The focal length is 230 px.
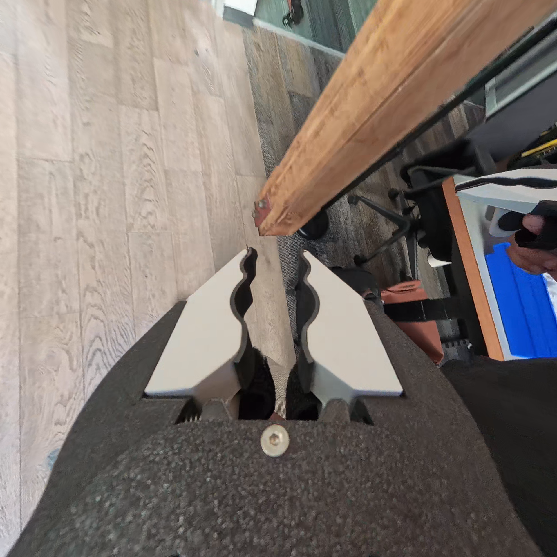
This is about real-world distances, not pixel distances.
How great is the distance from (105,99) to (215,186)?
1.903 ft

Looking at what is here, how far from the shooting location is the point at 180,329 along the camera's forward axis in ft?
0.267

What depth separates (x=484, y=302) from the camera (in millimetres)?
611

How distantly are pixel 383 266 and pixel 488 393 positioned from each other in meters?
1.394

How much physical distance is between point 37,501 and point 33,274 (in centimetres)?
72.4

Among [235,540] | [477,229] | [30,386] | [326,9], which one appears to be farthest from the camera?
[326,9]

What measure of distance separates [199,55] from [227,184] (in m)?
0.758

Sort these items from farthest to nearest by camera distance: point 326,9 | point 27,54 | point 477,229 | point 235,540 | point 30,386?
point 326,9
point 27,54
point 30,386
point 477,229
point 235,540

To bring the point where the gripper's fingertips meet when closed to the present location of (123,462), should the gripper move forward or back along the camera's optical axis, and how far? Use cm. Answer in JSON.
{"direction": "back", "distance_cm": 10.6}

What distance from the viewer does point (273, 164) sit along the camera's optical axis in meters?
1.317

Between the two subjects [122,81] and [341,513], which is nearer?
[341,513]

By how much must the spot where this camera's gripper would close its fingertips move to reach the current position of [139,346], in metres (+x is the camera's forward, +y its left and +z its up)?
(-0.077, 0.045, -0.036)

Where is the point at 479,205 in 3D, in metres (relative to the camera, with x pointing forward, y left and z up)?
(0.676, -0.583, 0.210)

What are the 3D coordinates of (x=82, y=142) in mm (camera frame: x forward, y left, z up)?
(967, 811, 561)

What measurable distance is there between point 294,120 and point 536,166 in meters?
1.482

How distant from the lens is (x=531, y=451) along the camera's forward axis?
170 mm

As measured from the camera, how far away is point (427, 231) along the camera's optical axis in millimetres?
1112

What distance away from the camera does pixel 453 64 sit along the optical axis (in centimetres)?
43.4

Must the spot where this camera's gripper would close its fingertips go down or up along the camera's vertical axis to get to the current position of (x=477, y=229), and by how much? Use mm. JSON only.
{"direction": "up", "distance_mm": 122}

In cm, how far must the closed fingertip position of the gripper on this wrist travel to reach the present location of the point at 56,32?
165.6

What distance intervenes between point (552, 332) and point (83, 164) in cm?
158.5

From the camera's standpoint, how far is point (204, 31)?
1.309 m

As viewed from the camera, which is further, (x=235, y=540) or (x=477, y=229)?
(x=477, y=229)

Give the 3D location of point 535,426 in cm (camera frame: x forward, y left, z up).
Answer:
(18.3, -20.1, -11.6)

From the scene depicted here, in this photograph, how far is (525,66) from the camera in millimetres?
533

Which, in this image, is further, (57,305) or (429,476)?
(57,305)

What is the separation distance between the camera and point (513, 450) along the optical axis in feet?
0.577
